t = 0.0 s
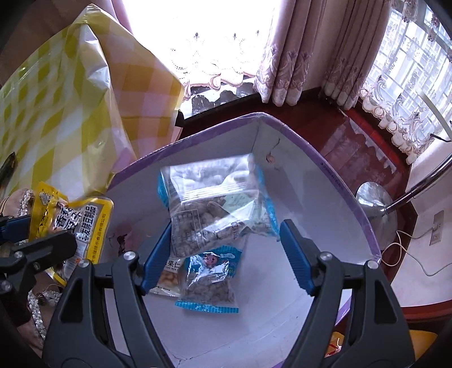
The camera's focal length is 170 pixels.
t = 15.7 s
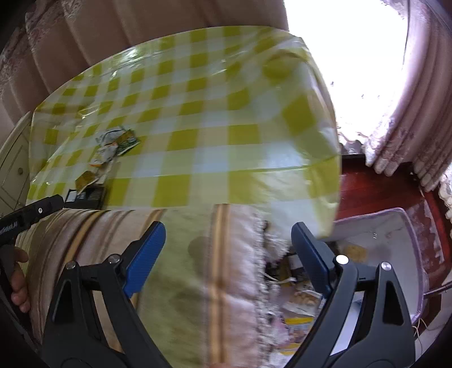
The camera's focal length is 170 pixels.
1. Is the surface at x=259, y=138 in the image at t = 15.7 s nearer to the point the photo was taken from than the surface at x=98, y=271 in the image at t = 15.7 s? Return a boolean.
false
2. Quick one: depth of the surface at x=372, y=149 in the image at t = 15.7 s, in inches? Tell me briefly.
About 30.9 inches from the camera.
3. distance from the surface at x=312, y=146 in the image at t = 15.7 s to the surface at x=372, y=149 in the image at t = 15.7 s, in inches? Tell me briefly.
36.9 inches
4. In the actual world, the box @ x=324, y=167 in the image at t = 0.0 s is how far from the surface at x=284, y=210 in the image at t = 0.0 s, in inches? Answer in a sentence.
My estimate is 4.5 inches.
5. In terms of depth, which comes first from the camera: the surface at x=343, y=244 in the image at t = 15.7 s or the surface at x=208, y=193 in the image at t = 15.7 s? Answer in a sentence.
The surface at x=208, y=193 in the image at t = 15.7 s is nearer the lens.
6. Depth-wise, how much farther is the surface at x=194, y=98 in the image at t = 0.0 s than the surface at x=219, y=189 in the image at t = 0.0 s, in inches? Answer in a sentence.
It's 33.9 inches farther away.
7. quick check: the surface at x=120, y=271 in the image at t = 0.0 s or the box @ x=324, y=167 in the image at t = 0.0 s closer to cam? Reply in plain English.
The surface at x=120, y=271 in the image at t = 0.0 s, it seems.
